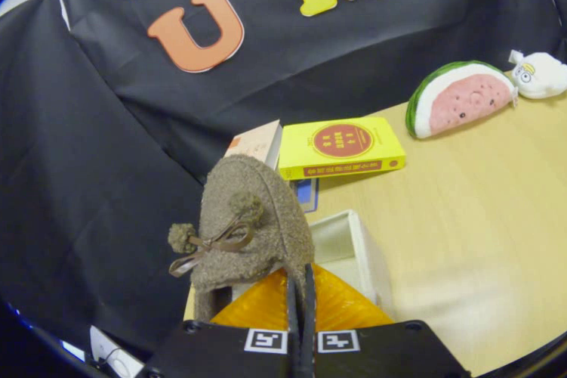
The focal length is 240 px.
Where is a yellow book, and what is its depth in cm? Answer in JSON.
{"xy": [332, 147], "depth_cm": 52.9}
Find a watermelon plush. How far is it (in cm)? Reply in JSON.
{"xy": [466, 91], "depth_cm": 44.6}
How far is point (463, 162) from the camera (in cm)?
45.0
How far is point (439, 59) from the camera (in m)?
0.686
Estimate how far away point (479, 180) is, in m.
0.395
